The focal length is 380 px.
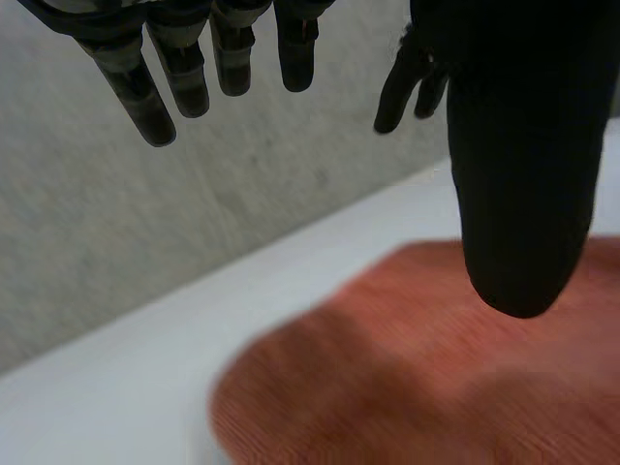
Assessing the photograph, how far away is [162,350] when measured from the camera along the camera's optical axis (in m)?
0.420

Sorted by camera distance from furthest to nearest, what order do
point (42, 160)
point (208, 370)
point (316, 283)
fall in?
point (42, 160), point (316, 283), point (208, 370)

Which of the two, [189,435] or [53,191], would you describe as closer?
[189,435]

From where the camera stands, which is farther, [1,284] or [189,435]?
[1,284]

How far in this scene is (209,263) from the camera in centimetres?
65.0

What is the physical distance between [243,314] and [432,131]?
0.607 metres

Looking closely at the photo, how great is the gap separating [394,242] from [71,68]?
51.8 centimetres

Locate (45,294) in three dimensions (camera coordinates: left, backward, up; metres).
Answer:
(0.391, -0.554, -0.087)

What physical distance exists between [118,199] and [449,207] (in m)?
0.495

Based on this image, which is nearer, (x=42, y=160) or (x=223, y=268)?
(x=42, y=160)

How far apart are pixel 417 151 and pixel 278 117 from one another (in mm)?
315

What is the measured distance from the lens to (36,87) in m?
0.527

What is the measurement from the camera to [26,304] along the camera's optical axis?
54.5 cm

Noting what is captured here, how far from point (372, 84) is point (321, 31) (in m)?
0.140

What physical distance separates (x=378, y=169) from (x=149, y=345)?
53.6 centimetres

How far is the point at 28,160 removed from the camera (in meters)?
0.531

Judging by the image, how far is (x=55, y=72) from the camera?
1.753 ft

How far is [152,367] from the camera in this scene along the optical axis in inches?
15.24

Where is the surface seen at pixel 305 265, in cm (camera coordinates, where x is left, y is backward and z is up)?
(0.7, -51.5, -4.1)

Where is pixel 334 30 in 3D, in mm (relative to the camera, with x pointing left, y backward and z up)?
(-44, -706, 383)

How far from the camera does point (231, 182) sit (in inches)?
25.75

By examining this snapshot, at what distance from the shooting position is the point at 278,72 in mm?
669

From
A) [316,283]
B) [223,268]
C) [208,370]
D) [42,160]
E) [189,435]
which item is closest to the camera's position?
[189,435]
